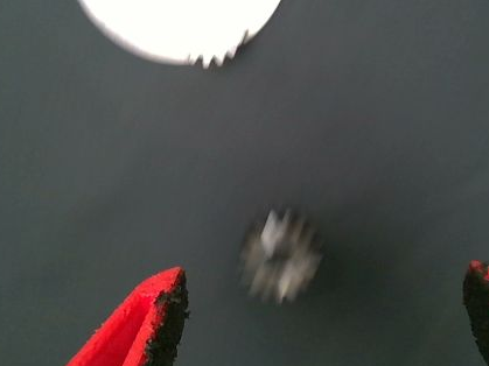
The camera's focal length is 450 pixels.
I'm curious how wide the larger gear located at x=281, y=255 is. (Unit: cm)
5.1 centimetres.

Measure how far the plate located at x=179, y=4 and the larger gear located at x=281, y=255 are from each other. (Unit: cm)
17.0 centimetres.

